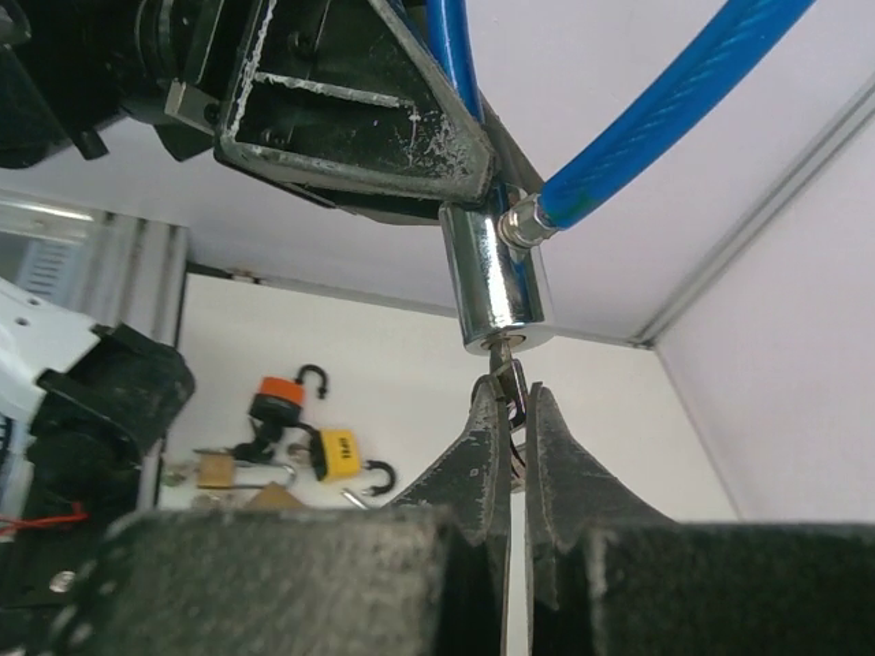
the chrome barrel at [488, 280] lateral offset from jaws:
0.7 centimetres left.
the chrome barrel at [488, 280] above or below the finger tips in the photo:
Above.
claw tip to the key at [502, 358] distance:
1.2 centimetres.
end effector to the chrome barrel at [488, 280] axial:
1.8 centimetres.
